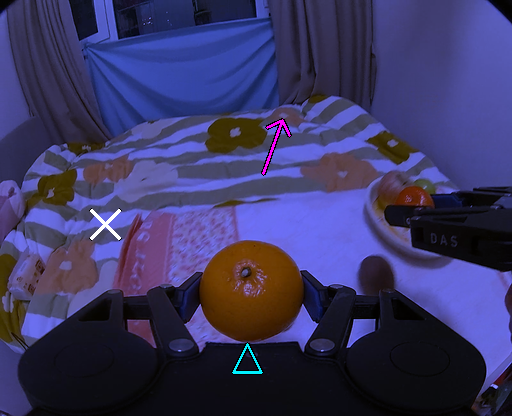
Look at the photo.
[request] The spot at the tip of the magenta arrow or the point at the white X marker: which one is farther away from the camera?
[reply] the spot at the tip of the magenta arrow
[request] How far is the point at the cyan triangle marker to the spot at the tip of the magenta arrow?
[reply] approximately 115.7 cm
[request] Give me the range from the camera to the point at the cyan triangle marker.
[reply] approximately 5.8 cm
